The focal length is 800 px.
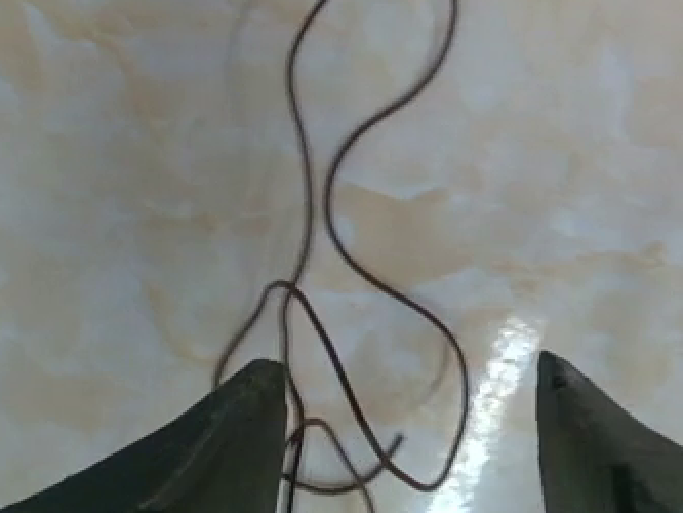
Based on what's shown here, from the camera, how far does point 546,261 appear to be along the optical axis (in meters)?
0.232

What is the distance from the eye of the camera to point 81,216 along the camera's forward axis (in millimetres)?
211

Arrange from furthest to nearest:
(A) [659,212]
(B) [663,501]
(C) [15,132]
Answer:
(A) [659,212] → (C) [15,132] → (B) [663,501]

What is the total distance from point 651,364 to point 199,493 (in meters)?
0.188

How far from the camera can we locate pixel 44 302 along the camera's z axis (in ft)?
0.692

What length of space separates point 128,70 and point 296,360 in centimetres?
8.8

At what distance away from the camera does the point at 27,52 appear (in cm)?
20.6

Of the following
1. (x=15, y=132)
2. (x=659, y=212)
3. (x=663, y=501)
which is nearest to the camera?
(x=663, y=501)

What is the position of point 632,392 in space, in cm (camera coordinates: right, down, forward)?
(9.0, 4.2, 23.9)

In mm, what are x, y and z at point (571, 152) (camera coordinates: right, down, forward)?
(67, -30, 230)

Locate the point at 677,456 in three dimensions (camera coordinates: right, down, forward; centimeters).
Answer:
(4.0, 2.4, 9.3)

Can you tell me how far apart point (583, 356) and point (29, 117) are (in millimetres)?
166

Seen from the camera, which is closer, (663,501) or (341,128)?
(663,501)

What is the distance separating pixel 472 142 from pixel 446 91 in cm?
1.6

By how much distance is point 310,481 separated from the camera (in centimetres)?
22.6

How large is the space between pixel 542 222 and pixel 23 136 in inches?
5.57

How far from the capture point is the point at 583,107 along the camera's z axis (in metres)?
0.230

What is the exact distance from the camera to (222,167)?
0.707ft

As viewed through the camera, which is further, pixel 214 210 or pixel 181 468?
pixel 214 210

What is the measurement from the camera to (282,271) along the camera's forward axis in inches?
8.66

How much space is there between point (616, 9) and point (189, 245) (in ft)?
0.457

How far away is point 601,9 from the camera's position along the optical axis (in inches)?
9.00

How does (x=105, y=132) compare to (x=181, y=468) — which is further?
(x=105, y=132)
